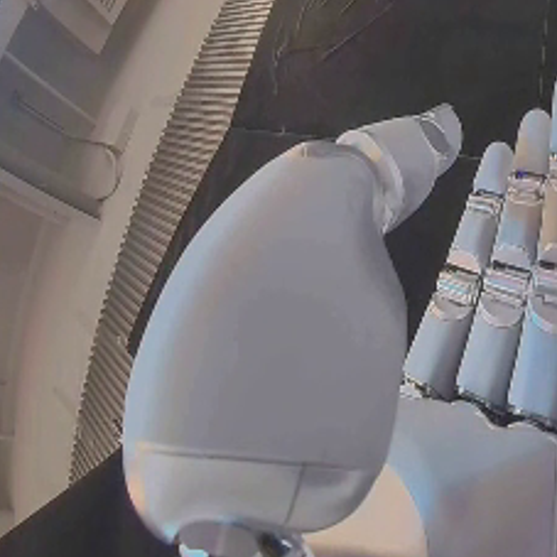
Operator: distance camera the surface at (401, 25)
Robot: 0.847 meters
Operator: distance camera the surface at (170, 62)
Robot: 1.550 meters
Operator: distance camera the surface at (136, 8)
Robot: 1.679 meters
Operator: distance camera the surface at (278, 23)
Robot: 1.197 meters
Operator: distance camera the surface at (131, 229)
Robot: 1.480 meters
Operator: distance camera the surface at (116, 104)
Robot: 1.658 meters
